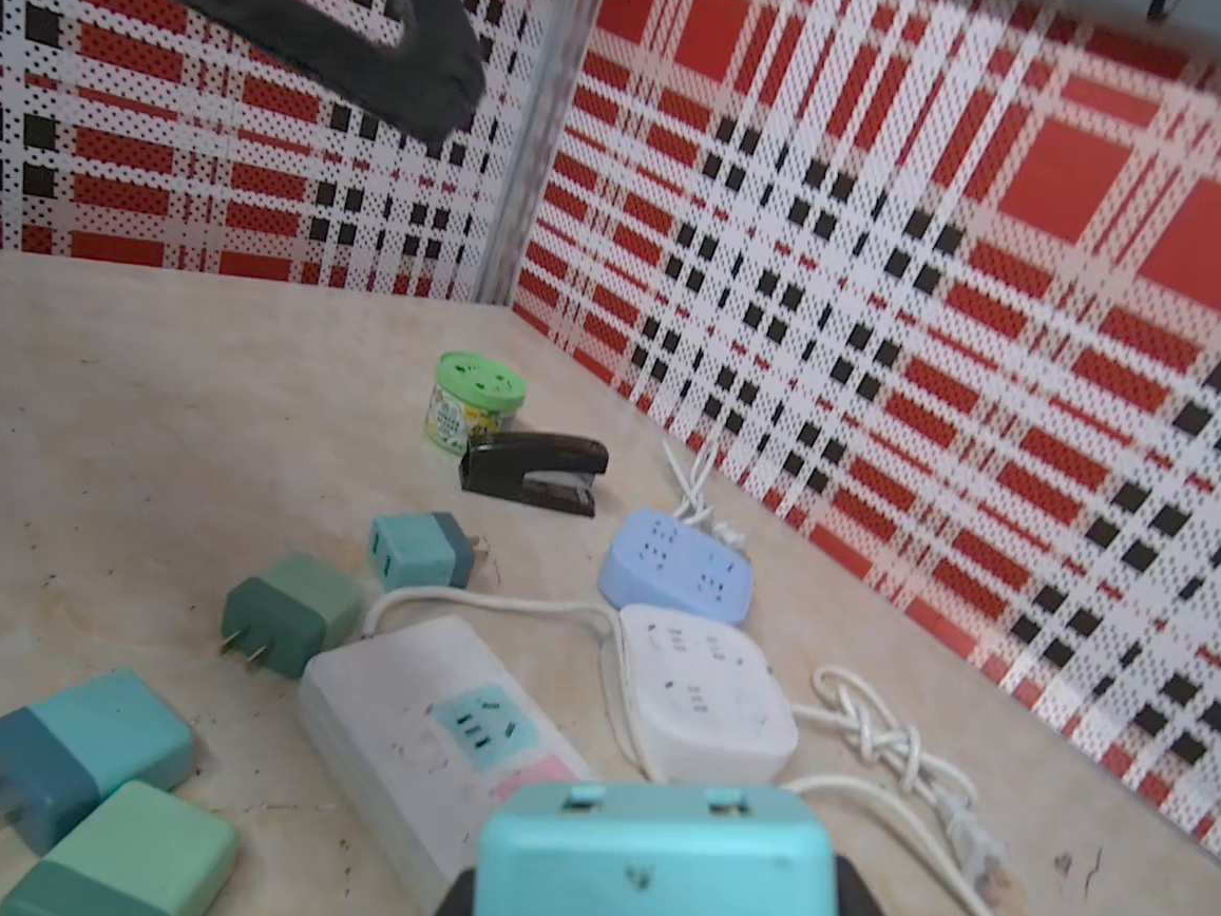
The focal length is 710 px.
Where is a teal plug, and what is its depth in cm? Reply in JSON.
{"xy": [422, 550], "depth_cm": 37.7}
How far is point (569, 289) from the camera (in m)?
0.87
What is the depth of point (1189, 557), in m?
0.55
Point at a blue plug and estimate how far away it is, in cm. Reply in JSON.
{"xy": [674, 568], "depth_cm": 46.5}
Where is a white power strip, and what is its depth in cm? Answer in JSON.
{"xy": [428, 730], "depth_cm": 27.9}
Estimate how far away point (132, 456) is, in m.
0.38
